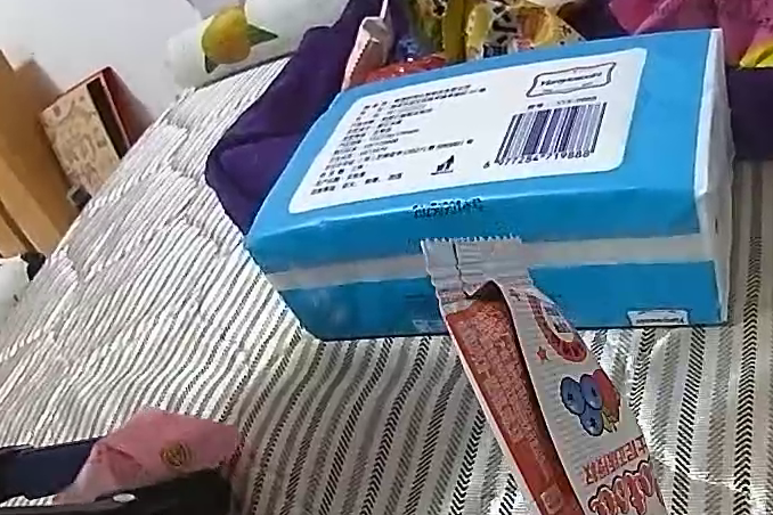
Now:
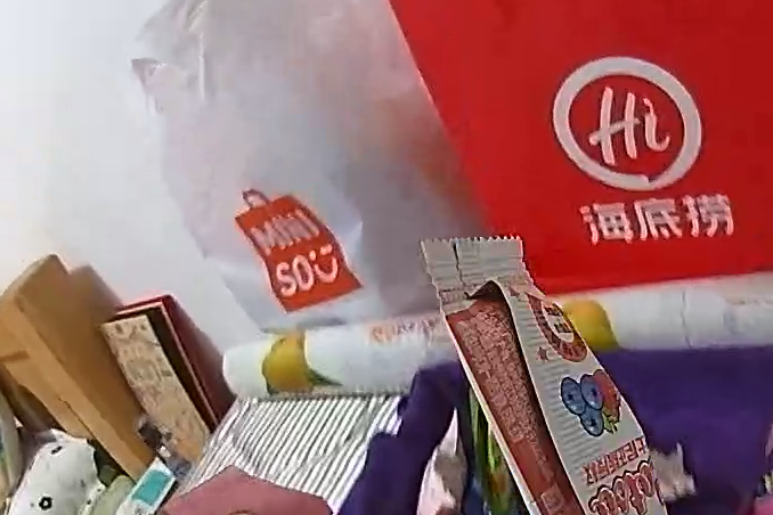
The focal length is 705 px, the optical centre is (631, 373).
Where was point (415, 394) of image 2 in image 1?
[350, 7]
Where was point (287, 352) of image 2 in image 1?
[228, 18]
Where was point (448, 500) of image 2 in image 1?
[376, 45]
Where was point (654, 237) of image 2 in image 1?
out of view
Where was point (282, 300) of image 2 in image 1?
out of view
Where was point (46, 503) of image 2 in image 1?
out of view
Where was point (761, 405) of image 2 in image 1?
out of view
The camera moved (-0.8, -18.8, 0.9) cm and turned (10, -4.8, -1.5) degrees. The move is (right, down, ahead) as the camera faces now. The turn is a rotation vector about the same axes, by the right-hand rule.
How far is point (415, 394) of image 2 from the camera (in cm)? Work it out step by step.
Match in image 1: (350, 7)
Lens distortion: too large to triangulate
Estimated depth: about 43.4 cm
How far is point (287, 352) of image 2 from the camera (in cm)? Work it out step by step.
Match in image 1: (228, 18)
Lens distortion: too large to triangulate
Estimated depth: about 49.2 cm
